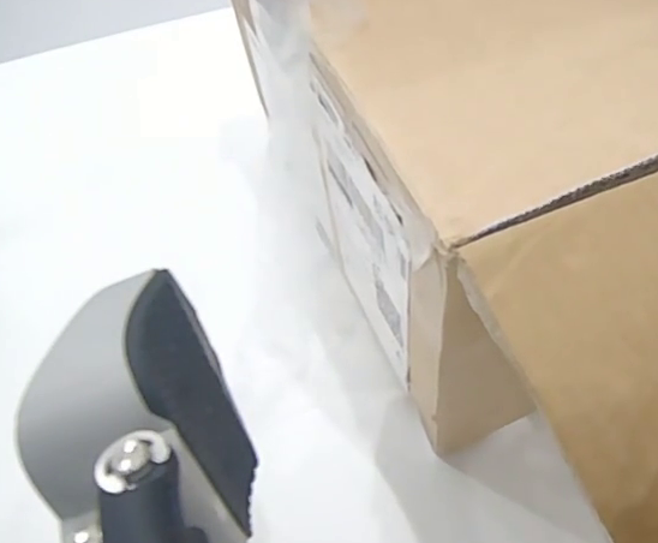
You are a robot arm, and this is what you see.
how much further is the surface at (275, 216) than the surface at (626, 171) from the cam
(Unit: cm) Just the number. 21.9
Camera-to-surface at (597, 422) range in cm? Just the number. 10.7
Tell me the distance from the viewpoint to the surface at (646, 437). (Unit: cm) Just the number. 10.5
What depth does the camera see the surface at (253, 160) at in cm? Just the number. 38.5
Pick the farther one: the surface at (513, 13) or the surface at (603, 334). surface at (513, 13)
